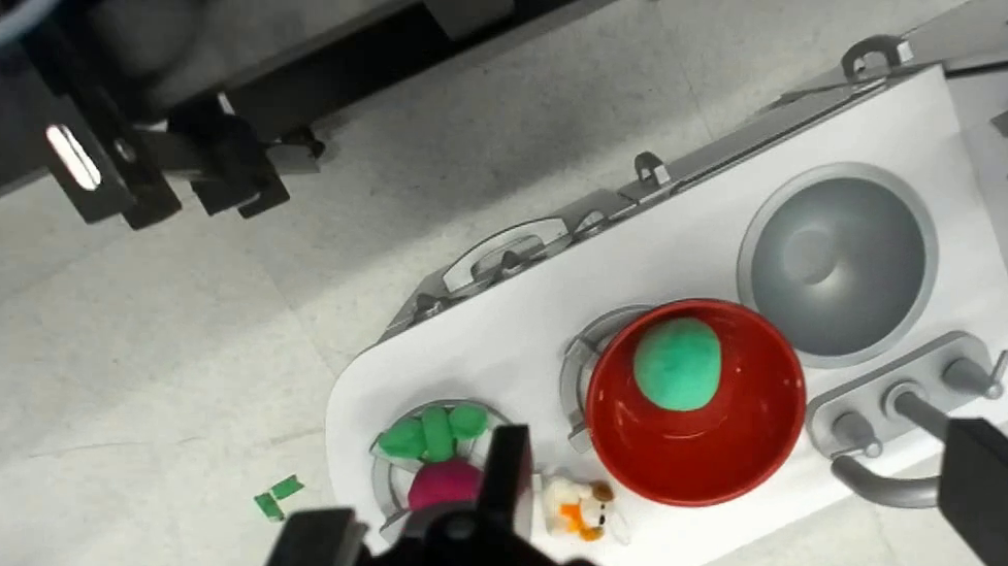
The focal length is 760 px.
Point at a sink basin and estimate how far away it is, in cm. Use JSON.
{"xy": [839, 245], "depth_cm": 61.5}
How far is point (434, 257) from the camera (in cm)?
100.6
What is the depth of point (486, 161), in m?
0.98
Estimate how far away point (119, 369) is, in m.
1.00
